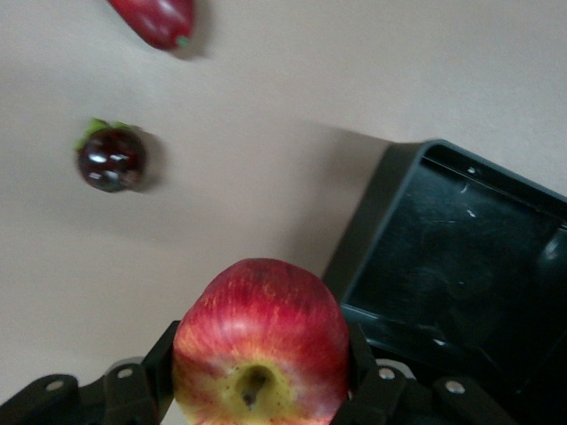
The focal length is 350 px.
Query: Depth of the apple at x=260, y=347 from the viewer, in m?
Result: 0.114 metres
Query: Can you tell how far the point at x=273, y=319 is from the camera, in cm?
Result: 11.6 centimetres
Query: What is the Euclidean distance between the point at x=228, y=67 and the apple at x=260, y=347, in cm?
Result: 28.2 centimetres
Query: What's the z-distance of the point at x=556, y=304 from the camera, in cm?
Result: 39.6 centimetres
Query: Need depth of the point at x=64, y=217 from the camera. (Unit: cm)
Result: 36.6 centimetres
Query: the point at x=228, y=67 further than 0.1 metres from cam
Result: yes
